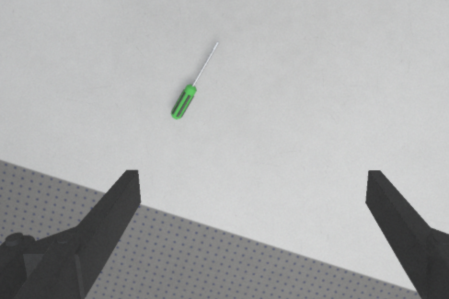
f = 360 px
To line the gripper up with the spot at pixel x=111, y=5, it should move sixteen centimetres to the left and eight centimetres up.
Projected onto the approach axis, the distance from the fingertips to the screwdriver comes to twenty-seven centimetres.
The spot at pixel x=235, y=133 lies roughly thirty centimetres from the fingertips.
